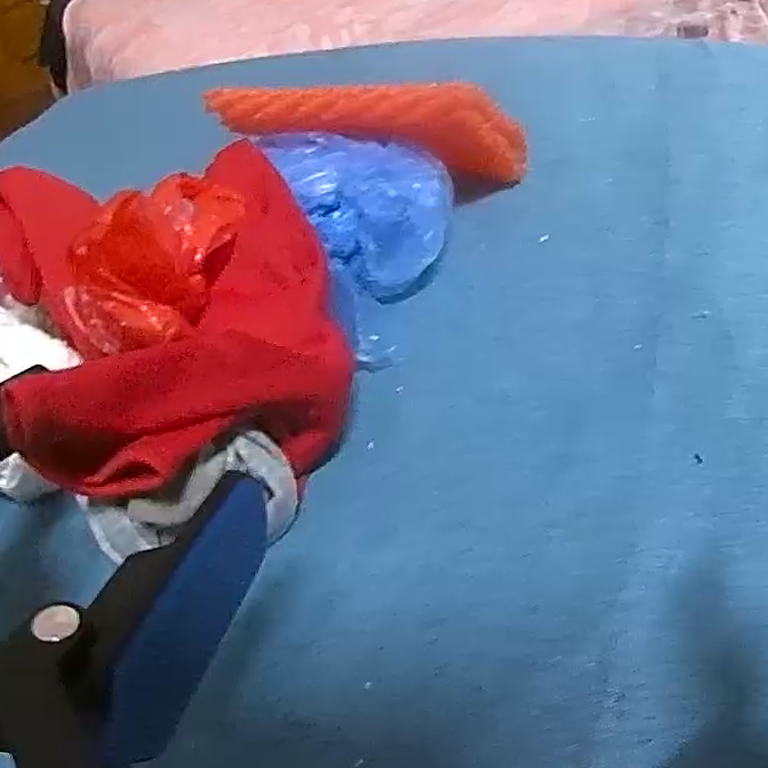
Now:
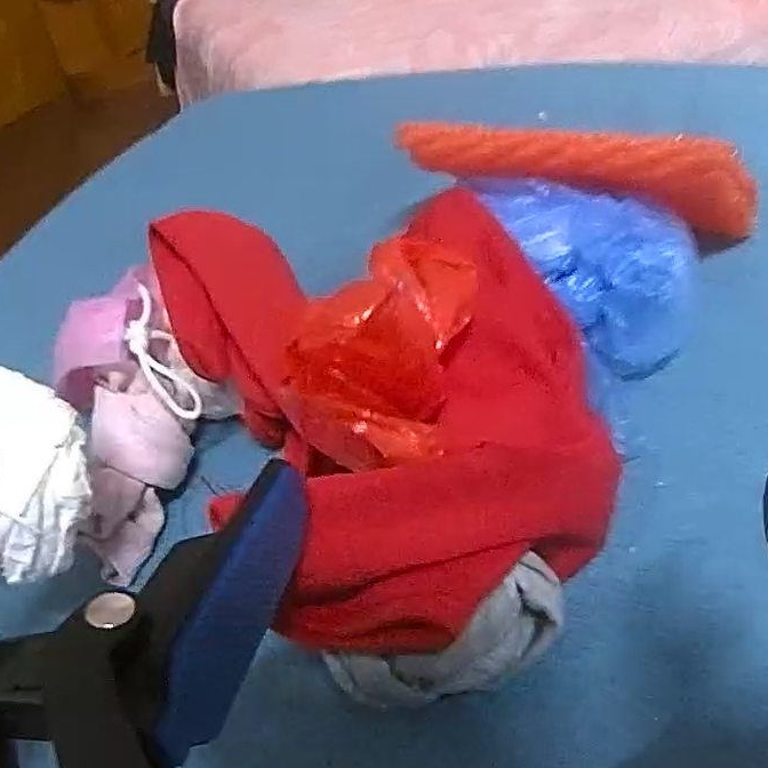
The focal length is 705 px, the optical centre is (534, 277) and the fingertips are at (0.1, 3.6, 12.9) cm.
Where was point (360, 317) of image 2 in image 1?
[110, 214]
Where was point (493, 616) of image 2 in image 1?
[211, 475]
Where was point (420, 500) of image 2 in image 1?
[157, 373]
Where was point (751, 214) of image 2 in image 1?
[518, 158]
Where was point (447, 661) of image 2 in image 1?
[177, 519]
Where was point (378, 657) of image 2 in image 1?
[119, 508]
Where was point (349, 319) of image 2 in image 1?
[103, 217]
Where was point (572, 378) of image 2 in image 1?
[315, 290]
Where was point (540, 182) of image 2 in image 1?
[319, 134]
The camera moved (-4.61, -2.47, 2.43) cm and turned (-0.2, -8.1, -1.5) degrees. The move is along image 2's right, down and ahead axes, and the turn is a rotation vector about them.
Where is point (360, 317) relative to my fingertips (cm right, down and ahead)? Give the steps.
Match in image 1: (110, 214)
Lens distortion: too large to triangulate
Estimated depth ≈ 14.9 cm
Right of the camera = (x - centre x) * depth / focal length = (360 - 534) * 14.9 / 705 = -3.7 cm
Down from the camera = (y - centre y) * depth / focal length = (317 - 277) * 14.9 / 705 = 0.8 cm
From the fingertips = (right, down, depth) - fingertips = (-3.7, 0.8, 14.9) - (0.1, 3.6, 12.9) = (-3.8, -2.8, 2.0) cm
Is that point where the fingertips would close? no
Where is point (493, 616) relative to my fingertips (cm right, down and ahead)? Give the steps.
Match in image 1: (211, 475)
Lens distortion: too large to triangulate
Estimated depth ≈ 13.0 cm
Right of the camera ≈ -0.8 cm
Down from the camera ≈ 6.8 cm
From the fingertips = (right, down, depth) - fingertips = (-0.8, 6.8, 13.0) - (0.1, 3.6, 12.9) = (-0.9, 3.2, 0.1) cm
Is that point where the fingertips would close? no
